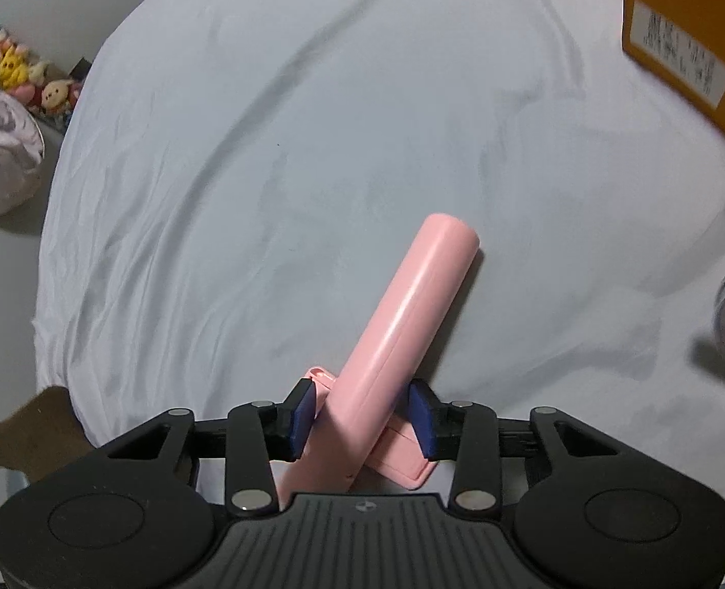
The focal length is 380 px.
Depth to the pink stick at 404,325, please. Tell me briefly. Seen from the camera, the pink stick at 404,325 lies at a depth of 0.149 m.
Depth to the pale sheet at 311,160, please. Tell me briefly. Seen from the camera, the pale sheet at 311,160 lies at a depth of 0.233 m.
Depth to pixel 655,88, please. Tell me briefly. Seen from the camera, pixel 655,88 lies at a depth of 0.151 m.
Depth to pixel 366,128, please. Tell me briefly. Seen from the camera, pixel 366,128 lies at a depth of 0.222 m.
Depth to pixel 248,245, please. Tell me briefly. Seen from the camera, pixel 248,245 lies at a depth of 0.236 m.
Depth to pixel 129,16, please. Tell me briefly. Seen from the camera, pixel 129,16 lies at a depth of 0.729 m.
